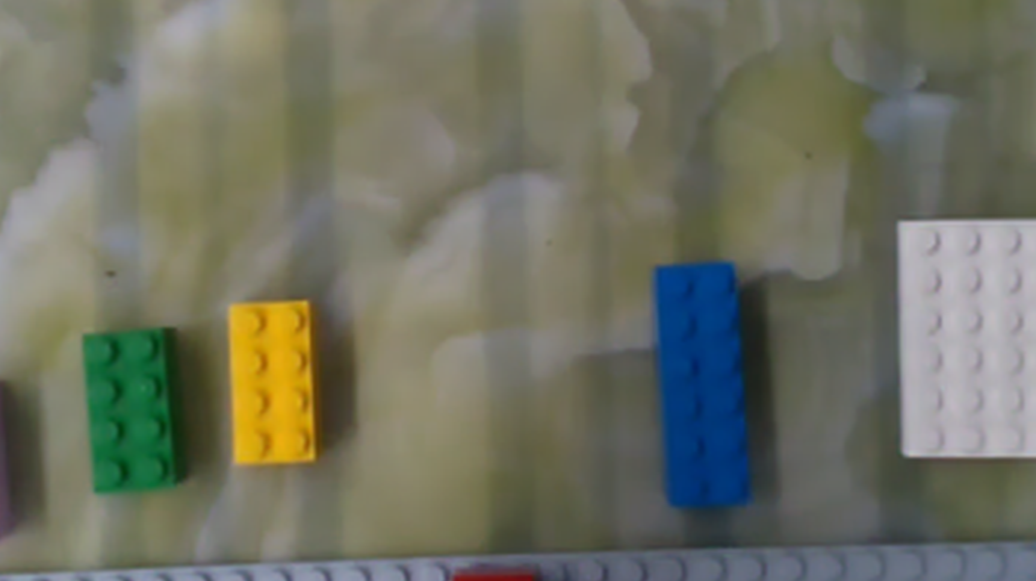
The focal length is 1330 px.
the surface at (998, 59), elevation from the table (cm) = 0.0
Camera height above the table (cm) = 27.3
